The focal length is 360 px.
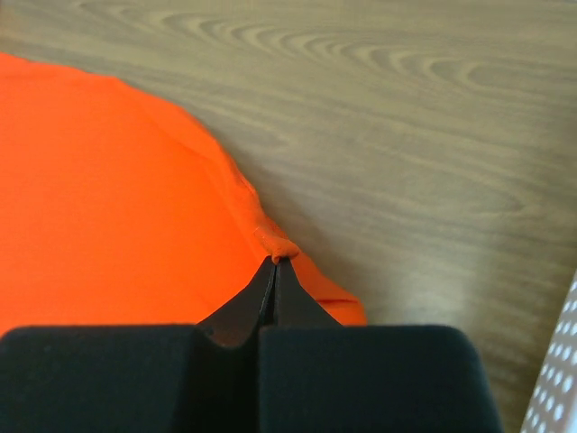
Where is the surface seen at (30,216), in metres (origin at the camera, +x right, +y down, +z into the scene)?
(-0.196, -0.002, 0.266)

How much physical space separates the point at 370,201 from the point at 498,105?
9.8cm

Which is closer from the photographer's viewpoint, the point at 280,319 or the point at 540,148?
the point at 280,319

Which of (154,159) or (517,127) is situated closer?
(517,127)

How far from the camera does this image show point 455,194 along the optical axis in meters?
0.213

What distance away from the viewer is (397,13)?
0.797 feet

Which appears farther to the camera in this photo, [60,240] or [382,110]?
[60,240]

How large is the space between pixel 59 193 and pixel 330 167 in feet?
0.669

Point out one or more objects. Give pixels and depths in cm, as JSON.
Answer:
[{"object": "basket", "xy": [561, 370], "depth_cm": 15.1}, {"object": "t-shirt", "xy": [108, 207], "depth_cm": 25.6}]

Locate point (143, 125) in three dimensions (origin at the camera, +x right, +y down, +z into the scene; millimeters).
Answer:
(-111, -71, 268)

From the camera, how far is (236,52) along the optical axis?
26.6 centimetres

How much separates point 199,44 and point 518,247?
10.30 inches

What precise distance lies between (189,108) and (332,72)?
0.353 ft

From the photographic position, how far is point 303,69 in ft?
0.822

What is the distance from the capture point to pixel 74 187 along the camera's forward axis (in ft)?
0.874

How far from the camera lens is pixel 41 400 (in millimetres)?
30

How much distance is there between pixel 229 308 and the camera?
0.093 meters

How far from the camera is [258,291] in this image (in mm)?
104
